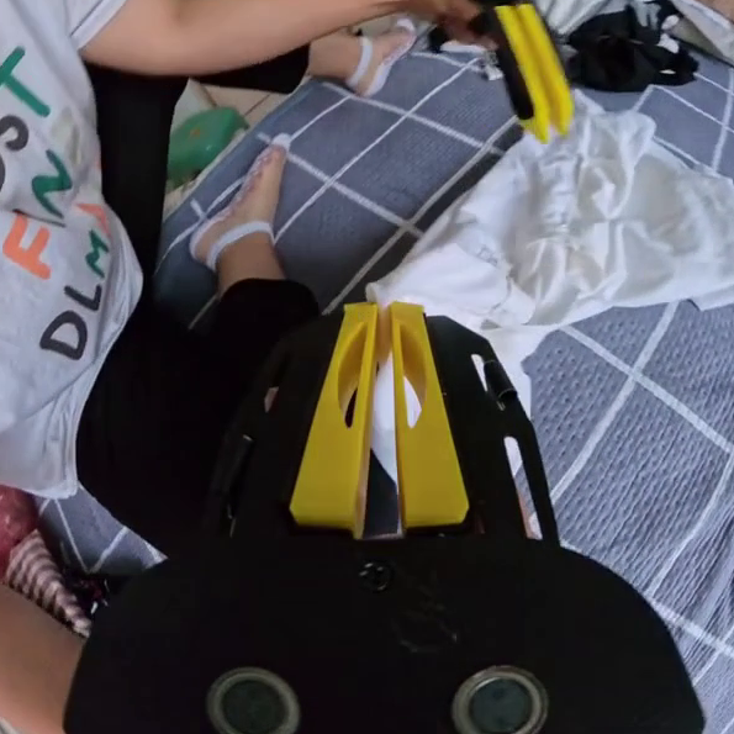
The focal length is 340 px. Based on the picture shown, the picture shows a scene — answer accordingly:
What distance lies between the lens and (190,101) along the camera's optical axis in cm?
107.9

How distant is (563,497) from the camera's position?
295 mm

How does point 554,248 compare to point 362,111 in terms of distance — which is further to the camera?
point 362,111

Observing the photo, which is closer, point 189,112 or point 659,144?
point 659,144

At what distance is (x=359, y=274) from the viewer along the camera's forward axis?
0.424 metres

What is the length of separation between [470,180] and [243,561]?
1.593 feet

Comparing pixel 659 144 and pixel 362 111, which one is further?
pixel 362 111

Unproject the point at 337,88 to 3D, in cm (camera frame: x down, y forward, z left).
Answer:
(-55.4, 54.8, 7.4)

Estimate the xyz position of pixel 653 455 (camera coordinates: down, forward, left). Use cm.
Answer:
(10.4, 27.4, -28.7)

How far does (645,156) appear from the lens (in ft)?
1.042

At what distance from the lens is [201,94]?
1.214 meters

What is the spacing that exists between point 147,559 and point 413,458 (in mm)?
531

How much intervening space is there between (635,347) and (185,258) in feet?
2.157

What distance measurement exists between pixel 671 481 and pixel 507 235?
0.334 metres

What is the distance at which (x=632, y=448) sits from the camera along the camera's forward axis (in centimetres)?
28.4

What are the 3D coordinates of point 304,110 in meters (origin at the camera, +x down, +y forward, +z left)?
(-0.496, 0.552, 0.137)

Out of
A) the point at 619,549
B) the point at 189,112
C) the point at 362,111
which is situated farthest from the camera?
the point at 189,112

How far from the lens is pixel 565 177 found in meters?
0.351

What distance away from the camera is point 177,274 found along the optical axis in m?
0.521

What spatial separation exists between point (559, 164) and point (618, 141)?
10.5 cm

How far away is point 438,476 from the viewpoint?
0.069 m

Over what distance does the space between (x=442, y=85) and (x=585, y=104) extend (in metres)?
0.261

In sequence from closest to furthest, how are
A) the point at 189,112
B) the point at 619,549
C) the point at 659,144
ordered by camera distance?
1. the point at 619,549
2. the point at 659,144
3. the point at 189,112
